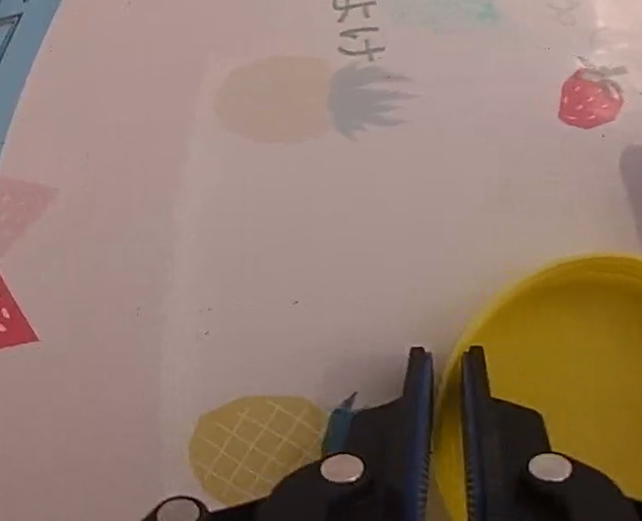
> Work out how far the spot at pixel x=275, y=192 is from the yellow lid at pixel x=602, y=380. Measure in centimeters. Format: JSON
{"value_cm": 10.1}
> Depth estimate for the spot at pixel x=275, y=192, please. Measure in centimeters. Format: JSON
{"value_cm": 14.6}
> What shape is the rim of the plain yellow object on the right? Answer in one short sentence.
Its visible rim is curved, as if it were round.
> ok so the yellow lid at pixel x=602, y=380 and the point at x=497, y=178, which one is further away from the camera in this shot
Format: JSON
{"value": "point at x=497, y=178"}
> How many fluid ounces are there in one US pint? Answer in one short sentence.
One US pint is 16 US fluid ounces.
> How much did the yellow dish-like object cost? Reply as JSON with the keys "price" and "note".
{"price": null, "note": "The photo doesn't show what it cost."}
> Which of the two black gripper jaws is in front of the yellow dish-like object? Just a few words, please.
Mainly the right jaw
